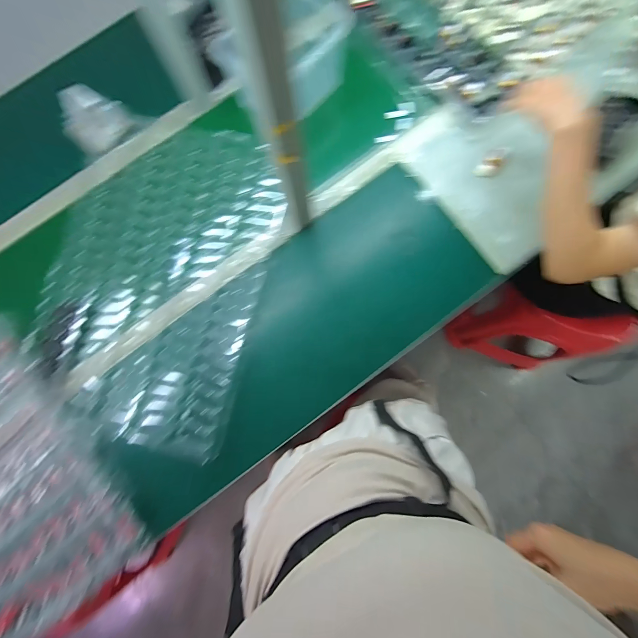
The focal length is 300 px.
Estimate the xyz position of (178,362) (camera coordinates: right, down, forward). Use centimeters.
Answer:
(-25.0, 7.7, 54.0)

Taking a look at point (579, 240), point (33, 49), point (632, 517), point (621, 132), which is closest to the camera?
point (579, 240)

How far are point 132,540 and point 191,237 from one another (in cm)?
52.6

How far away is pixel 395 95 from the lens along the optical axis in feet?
2.028

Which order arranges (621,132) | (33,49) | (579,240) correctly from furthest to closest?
(33,49), (621,132), (579,240)

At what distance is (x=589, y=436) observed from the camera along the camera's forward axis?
1.199m

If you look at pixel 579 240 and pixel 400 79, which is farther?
pixel 400 79

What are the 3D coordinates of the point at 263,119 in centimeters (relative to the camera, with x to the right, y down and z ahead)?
(-11.0, -39.9, 60.5)

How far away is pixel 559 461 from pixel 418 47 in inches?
59.31

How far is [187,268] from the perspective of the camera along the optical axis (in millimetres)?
599

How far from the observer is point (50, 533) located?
49.8 cm

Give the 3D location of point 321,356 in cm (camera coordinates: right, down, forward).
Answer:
(0.6, 8.7, 70.2)

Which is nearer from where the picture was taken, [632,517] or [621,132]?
[621,132]

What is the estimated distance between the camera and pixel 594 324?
2.593 feet

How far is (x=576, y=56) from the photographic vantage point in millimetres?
576

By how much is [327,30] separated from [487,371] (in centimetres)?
121.5

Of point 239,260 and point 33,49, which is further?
point 33,49

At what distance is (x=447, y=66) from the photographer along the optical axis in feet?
1.949

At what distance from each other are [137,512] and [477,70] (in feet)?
3.320

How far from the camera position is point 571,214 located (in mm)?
455

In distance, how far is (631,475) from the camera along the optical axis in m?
1.143

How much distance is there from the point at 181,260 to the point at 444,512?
586mm

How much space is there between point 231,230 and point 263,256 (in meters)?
0.078
